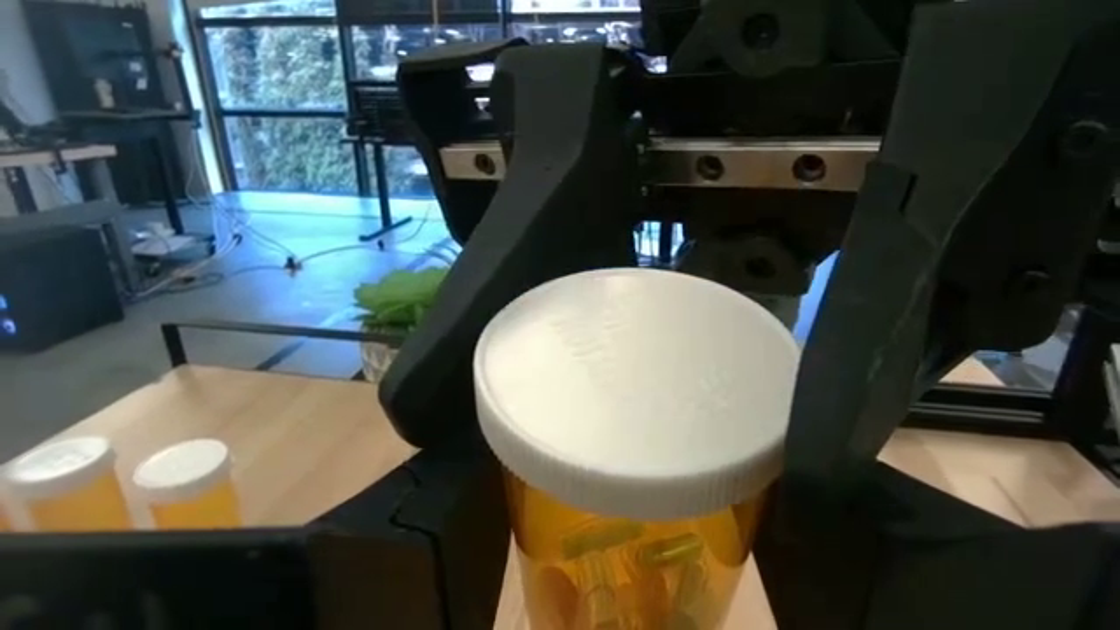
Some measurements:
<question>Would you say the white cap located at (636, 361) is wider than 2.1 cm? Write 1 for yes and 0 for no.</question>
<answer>1</answer>
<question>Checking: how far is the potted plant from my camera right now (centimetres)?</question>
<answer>47.9 cm</answer>
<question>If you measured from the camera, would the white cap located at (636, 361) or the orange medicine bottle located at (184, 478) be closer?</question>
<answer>the white cap</answer>
